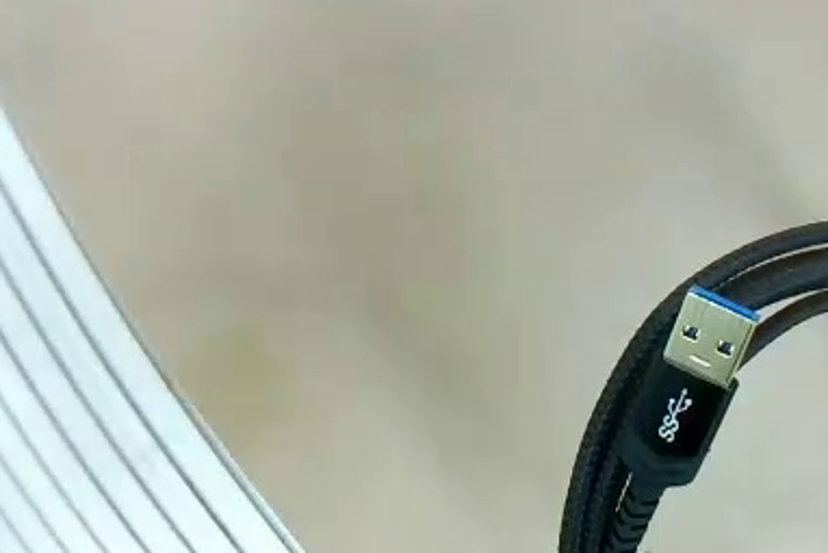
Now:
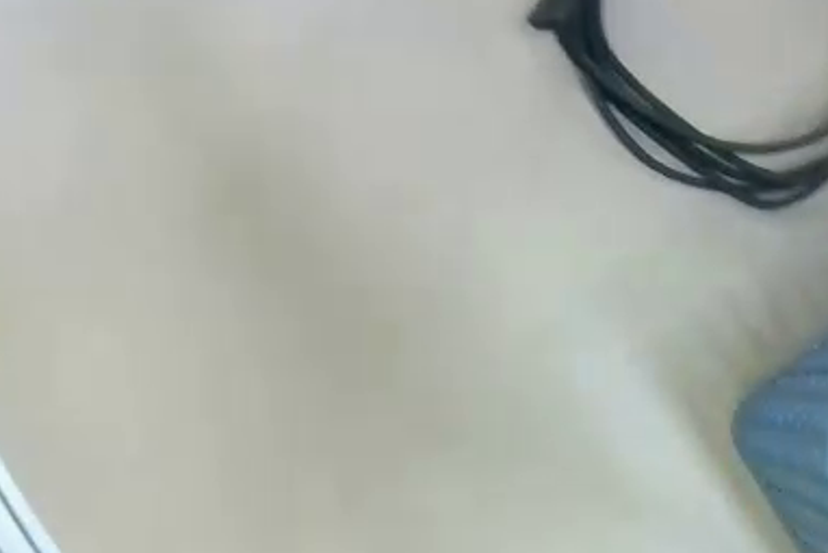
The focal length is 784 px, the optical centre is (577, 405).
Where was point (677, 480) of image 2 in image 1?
out of view
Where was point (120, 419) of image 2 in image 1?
[450, 502]
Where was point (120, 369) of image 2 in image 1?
[454, 452]
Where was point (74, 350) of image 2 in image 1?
[394, 425]
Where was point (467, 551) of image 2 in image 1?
out of view
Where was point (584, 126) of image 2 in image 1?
out of view
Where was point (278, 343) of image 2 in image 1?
hidden
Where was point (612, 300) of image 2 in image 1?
out of view
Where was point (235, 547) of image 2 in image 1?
out of view
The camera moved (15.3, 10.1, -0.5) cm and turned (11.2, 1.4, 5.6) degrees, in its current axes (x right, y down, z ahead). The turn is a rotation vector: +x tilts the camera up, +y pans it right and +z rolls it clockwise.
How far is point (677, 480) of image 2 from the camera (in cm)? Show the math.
Same point in image 1: out of view, so can't triangulate
Depth ≈ 34.4 cm
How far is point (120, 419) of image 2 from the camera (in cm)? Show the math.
Same point in image 1: (450, 502)
Lens distortion: too large to triangulate
Depth ≈ 31.3 cm
